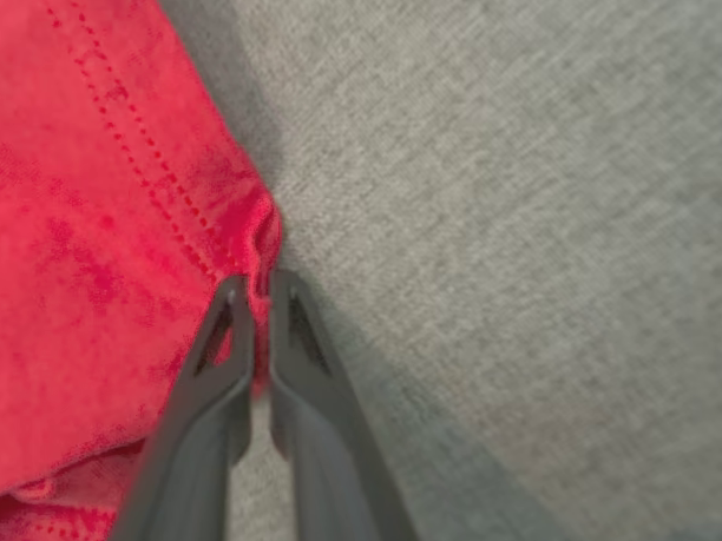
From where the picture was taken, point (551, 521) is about 8 cm away.
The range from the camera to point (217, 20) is 11 cm.
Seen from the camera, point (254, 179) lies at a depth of 10 cm.
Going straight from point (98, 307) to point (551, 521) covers 8 cm.
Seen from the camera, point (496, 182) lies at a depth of 9 cm.
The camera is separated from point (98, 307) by 11 cm.
